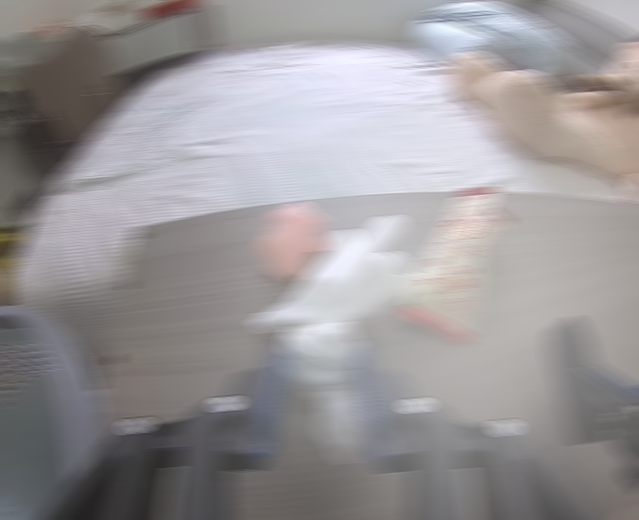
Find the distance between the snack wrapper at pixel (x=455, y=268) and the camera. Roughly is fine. 16 cm
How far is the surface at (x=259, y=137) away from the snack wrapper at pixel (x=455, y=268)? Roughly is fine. 44 cm
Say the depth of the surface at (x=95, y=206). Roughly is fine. 39 cm
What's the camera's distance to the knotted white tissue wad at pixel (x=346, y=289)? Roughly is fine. 11 cm
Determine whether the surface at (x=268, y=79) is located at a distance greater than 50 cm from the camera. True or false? true
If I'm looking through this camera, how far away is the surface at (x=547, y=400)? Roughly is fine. 13 cm
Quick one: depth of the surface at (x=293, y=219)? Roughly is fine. 18 cm
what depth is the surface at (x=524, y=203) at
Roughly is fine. 24 cm
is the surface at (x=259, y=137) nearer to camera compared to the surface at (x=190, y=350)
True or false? false
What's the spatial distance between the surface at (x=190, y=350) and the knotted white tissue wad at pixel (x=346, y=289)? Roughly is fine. 10 cm
